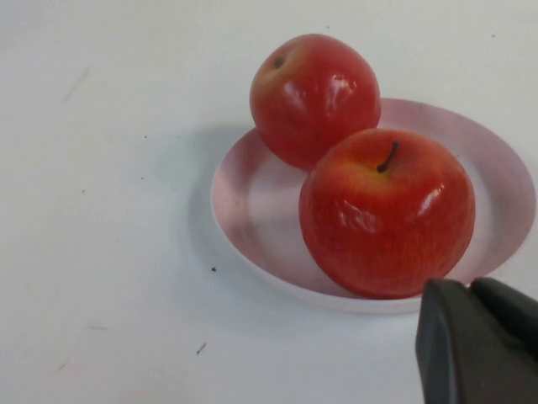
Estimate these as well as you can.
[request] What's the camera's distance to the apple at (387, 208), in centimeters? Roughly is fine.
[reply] ~23 cm
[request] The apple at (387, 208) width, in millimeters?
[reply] ~83 mm
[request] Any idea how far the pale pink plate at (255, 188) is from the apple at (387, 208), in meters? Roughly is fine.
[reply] ~0.11 m
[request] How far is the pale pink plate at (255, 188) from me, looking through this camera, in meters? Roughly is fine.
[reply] ~0.33 m
